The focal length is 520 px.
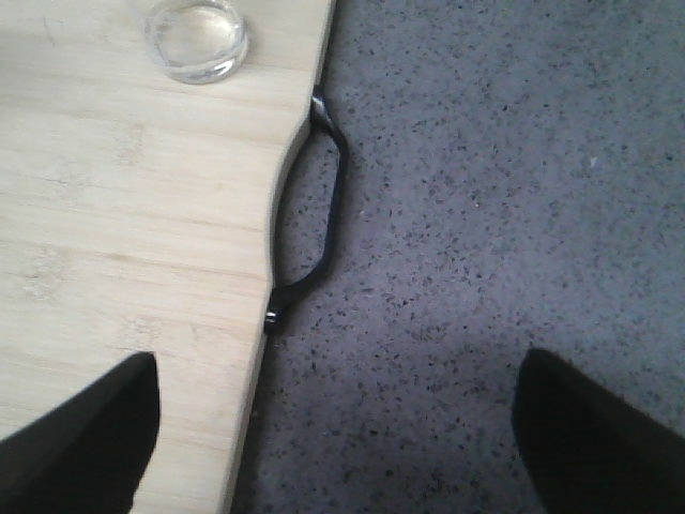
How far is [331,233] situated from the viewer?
0.209m

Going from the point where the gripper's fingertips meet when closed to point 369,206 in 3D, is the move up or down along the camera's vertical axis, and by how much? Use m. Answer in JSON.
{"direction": "up", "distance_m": 0.049}

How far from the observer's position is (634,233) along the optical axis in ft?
0.735

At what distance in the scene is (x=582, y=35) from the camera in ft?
0.877

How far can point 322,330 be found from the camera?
204 millimetres

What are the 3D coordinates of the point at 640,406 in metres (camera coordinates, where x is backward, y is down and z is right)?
(-0.196, 0.059, 0.109)

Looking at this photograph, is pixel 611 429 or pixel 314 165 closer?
pixel 611 429

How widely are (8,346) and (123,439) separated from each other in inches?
4.46

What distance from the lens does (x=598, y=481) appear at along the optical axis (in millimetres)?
86

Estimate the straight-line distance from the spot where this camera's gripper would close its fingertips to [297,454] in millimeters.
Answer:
82

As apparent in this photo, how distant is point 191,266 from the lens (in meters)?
0.194

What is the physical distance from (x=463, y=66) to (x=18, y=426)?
23.6cm

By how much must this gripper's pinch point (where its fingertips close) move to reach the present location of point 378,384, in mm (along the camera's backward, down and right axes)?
(-79, 20, 11)

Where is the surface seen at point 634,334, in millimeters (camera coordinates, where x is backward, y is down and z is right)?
(-207, 35, 112)

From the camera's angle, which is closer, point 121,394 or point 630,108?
point 121,394

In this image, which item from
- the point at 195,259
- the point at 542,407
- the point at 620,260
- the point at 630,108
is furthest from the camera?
the point at 630,108

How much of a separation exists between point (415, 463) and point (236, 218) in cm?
11.1

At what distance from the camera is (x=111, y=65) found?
0.756ft

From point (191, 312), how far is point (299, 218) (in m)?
0.061

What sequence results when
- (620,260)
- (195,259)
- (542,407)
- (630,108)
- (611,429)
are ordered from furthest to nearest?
(630,108)
(620,260)
(195,259)
(542,407)
(611,429)

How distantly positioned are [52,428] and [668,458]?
0.091 meters

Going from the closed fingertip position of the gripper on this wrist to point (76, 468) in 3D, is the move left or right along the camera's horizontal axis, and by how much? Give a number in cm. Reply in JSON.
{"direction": "left", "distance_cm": 4.2}

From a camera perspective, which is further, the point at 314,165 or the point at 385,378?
the point at 314,165

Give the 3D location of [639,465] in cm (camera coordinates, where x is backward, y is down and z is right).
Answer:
(-7.5, 3.1, 4.1)

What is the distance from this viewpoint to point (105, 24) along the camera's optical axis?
0.240m

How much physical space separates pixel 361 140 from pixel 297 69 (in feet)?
0.138

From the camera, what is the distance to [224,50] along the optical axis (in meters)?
0.234
